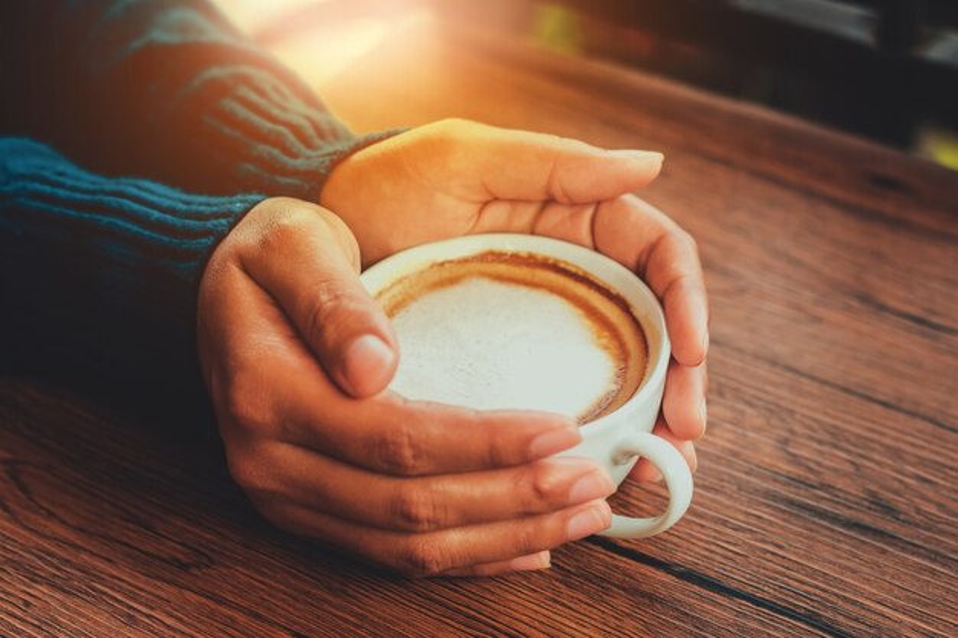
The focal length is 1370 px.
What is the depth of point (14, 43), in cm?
58.4
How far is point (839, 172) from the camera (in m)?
0.605
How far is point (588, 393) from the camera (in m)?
0.411
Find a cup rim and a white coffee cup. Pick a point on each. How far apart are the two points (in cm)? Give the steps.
Cup rim: pixel (553, 251), depth ≈ 46.7 cm
White coffee cup: pixel (609, 427), depth ≈ 37.6 cm
Offset across the image ≈ 5.4 cm
Depth offset = 46.7 − 37.6 = 9.1 cm
Total distance = √(offset across the image² + depth offset²) = √(5.4² + 9.1²) = 10.6 cm
